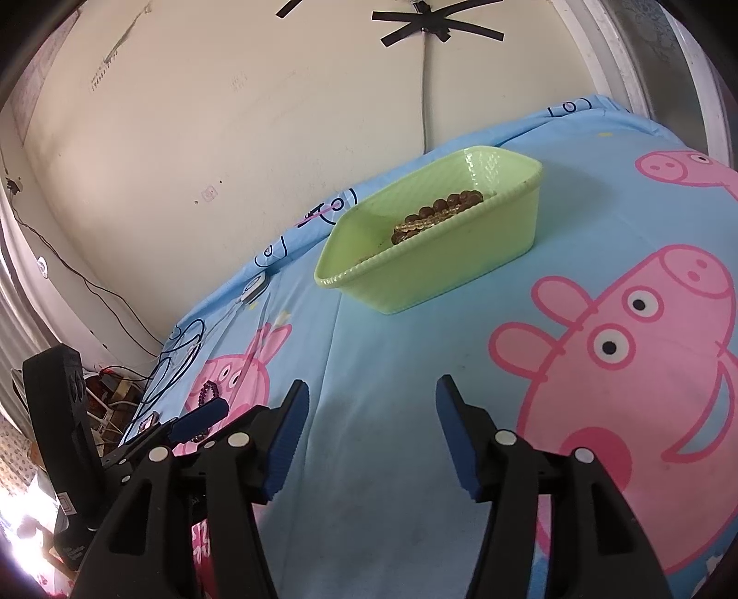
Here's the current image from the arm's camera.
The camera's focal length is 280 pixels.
Input: camera to the surface at (141,197) distance pls
[millimetres] Tell me briefly.
Output: The camera sees the surface at (141,197) at a depth of 440 mm.
Input: camera to the surface at (259,238) distance pls
[millimetres] Tell me briefly.
Output: The camera sees the surface at (259,238) at a depth of 512 mm.
Input: camera to the surface at (422,253) distance pls
[millimetres] Tell me briefly.
Output: The camera sees the surface at (422,253) at a depth of 159 mm.
Input: camera to the surface at (289,344) distance pls
[millimetres] Tell me briefly.
Output: The camera sees the surface at (289,344) at a depth of 265 mm.
Input: camera to the surface at (269,126) distance pls
[millimetres] Tell me briefly.
Output: The camera sees the surface at (269,126) at a depth of 375 mm.
Input: camera to the surface at (296,469) distance pls
[millimetres] Tell me briefly.
Output: The camera sees the surface at (296,469) at a depth of 150 mm.
Input: does the surface at (493,455) sit further than 40 mm away from the lens
True or false?
Output: True
